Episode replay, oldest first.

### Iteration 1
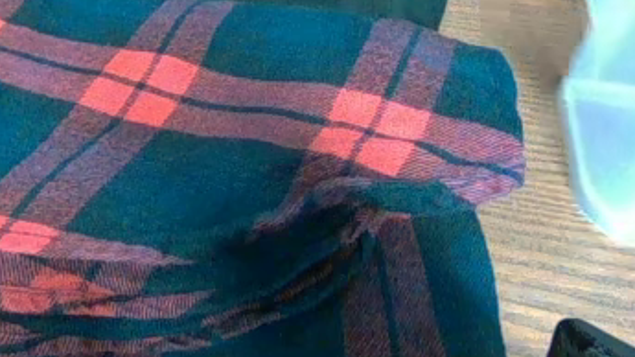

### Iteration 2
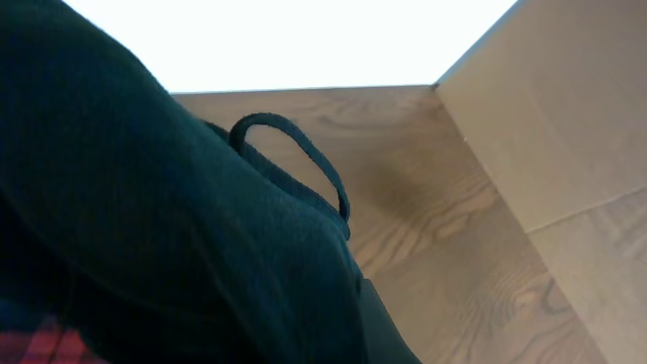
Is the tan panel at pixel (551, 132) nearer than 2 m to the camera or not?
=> yes
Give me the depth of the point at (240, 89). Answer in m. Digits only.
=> 0.539
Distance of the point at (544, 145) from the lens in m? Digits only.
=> 0.672
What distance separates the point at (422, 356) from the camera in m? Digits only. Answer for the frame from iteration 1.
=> 0.180
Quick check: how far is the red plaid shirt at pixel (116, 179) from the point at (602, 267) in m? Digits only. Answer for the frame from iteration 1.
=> 0.173
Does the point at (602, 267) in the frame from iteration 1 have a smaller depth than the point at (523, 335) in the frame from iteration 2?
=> yes
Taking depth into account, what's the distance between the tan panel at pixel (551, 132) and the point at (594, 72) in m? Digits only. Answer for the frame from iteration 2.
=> 0.124
